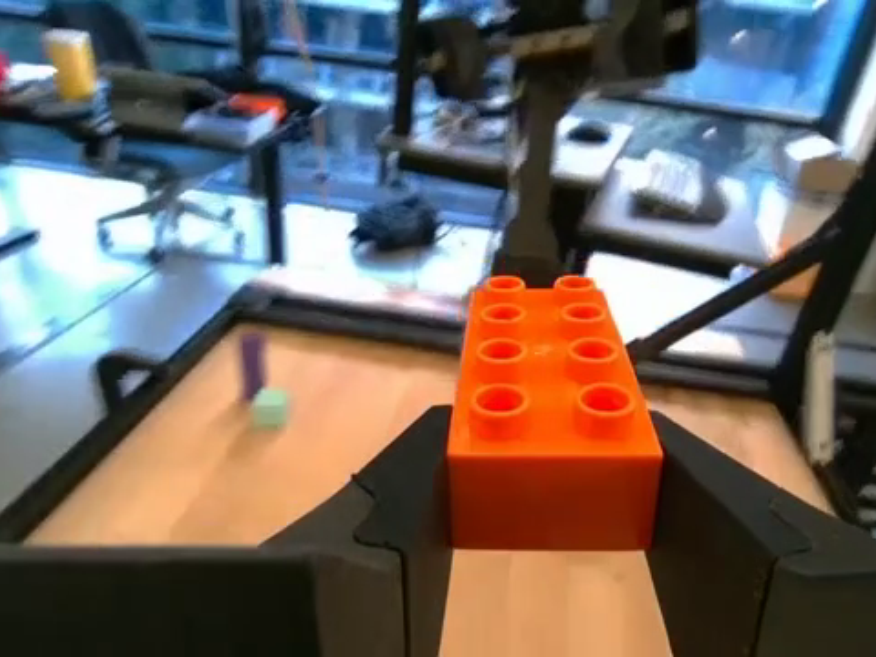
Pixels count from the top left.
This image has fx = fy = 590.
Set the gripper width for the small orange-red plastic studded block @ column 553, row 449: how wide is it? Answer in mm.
About 31 mm.
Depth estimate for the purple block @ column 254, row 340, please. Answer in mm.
About 621 mm.
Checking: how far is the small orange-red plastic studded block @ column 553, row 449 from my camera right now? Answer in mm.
About 87 mm.
